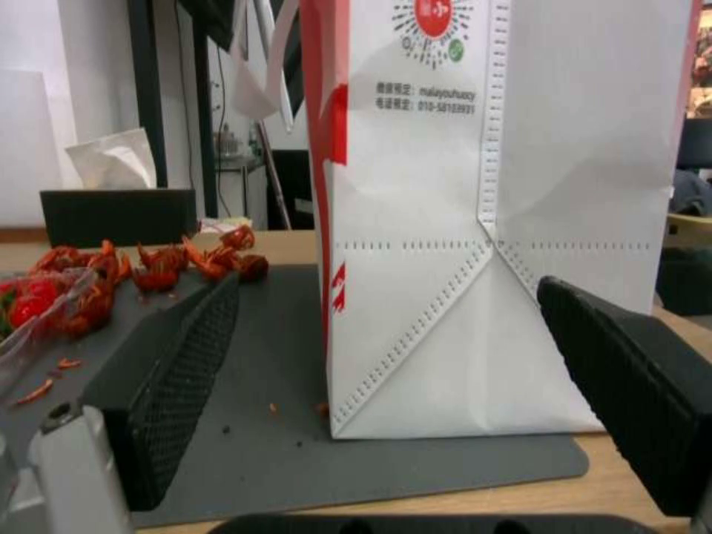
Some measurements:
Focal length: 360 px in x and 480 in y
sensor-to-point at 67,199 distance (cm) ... 61.9
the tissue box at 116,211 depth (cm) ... 64.3
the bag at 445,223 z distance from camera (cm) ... 21.2
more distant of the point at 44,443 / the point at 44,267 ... point at 44,267
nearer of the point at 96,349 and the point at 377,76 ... point at 377,76
